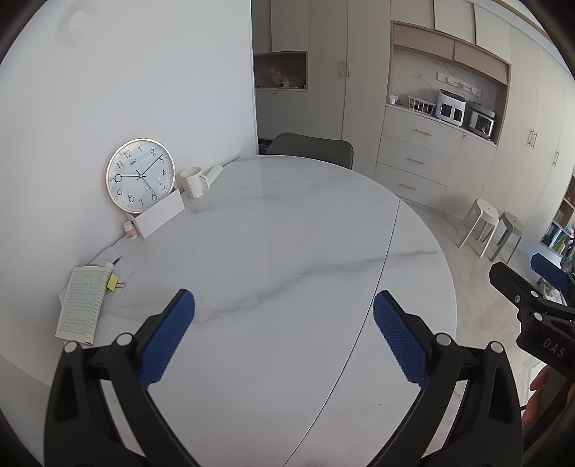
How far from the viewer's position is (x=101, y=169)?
1.587 feet

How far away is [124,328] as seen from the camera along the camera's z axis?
0.383 meters

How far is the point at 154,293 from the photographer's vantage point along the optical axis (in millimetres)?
467

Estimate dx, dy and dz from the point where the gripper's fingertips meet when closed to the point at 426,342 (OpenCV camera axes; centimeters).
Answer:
(5.8, 0.9, -6.4)

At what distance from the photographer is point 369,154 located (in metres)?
2.028

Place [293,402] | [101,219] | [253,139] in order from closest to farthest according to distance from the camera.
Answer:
1. [293,402]
2. [101,219]
3. [253,139]

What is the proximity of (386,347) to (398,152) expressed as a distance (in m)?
2.026

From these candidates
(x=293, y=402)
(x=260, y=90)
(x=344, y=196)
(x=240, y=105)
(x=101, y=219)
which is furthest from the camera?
(x=260, y=90)

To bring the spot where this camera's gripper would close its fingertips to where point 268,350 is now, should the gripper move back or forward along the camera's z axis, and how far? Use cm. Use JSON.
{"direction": "forward", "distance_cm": 24.8}

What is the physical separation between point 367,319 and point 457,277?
1512 millimetres

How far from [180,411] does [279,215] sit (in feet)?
1.962

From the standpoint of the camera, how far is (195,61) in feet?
1.991

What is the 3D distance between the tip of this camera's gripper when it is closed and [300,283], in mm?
378

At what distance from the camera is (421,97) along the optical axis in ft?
5.158

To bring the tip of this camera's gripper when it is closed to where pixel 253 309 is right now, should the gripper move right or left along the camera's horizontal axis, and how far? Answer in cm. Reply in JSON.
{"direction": "left", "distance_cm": 6.3}

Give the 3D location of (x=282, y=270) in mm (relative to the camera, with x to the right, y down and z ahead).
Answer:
(-2, 87, 529)

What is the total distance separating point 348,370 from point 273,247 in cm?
36.2

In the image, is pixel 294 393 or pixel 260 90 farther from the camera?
pixel 260 90

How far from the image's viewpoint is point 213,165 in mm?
923

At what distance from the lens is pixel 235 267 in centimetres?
53.7

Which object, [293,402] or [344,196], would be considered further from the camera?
[344,196]

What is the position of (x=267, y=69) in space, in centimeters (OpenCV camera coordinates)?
(-18.0, -197.7, 210.8)

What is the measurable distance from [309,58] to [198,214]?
2051mm

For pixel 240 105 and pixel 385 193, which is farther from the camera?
pixel 240 105

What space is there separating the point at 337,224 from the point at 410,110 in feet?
5.830

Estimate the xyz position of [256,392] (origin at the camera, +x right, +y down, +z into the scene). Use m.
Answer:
(-0.046, 0.277, 0.314)

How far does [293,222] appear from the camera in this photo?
66.8 centimetres
